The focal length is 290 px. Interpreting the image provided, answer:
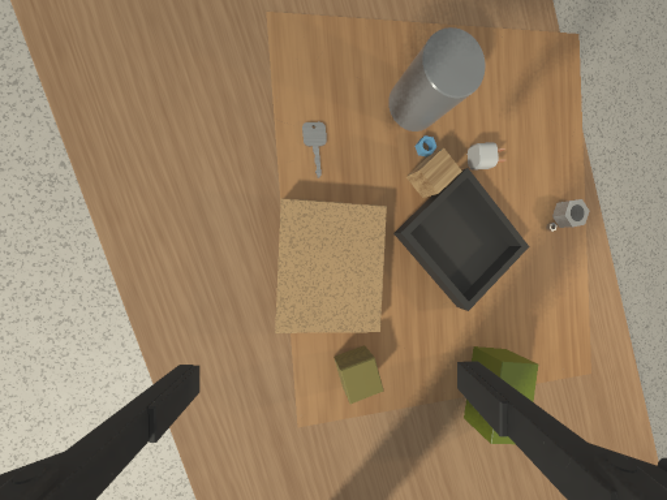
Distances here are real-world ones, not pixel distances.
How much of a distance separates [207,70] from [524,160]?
0.378 m

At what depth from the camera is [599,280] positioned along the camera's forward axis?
0.393 m

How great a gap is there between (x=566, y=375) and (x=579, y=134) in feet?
1.031

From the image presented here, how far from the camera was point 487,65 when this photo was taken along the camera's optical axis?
354 millimetres

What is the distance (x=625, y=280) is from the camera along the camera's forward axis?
50.86 inches

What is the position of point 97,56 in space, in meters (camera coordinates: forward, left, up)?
(0.279, 0.224, 0.184)

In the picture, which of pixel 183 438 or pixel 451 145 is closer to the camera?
pixel 183 438

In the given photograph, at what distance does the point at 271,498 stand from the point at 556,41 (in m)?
0.640

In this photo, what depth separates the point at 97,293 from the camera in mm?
914

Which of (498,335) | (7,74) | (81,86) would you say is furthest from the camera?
(7,74)

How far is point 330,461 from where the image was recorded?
33.1 cm

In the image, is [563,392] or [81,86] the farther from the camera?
[563,392]

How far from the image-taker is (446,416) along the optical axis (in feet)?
1.169

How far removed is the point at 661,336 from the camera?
1.337 metres

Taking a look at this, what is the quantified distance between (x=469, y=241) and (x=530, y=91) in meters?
0.205

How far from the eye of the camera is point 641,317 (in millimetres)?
1313

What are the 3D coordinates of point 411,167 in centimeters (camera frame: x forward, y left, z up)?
(33.9, -8.9, 9.5)

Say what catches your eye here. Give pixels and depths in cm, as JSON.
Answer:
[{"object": "cylinder", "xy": [437, 80], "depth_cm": 25.4}, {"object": "block", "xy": [434, 173], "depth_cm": 30.7}, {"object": "plug", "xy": [483, 155], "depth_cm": 32.8}, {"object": "box", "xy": [330, 267], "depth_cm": 29.8}, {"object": "nut", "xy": [430, 145], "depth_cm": 33.7}, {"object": "cube", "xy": [358, 374], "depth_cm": 29.4}]
